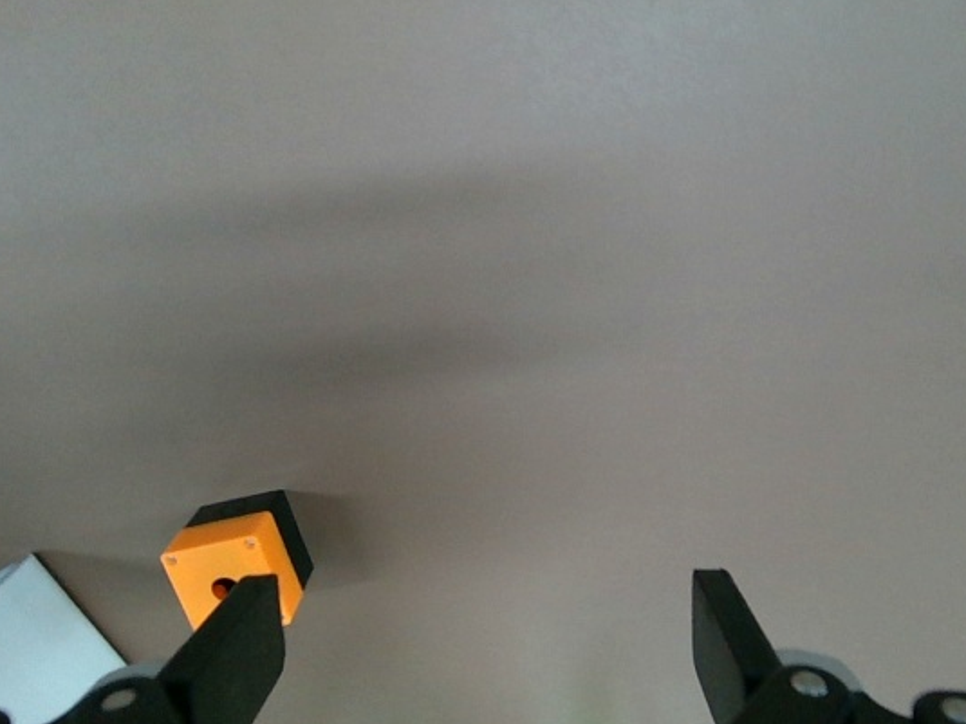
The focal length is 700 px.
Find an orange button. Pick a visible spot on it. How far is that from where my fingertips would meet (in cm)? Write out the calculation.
Where the fingertips would meet: at (487, 582), depth ≈ 16.4 cm
Orange button: at (213, 555), depth ≈ 49.4 cm
Ahead = object depth − fingertip depth = 49.4 − 16.4 = 33.0 cm
Right of the fingertips ≈ -21.6 cm
Down from the fingertips ≈ 10.2 cm
Distance = √(ahead² + right² + down²) = √(33.0² + (-21.6)² + 10.2²) = 40.7 cm
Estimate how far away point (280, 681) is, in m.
0.605
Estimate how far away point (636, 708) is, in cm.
61.9
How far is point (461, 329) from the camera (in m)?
0.510
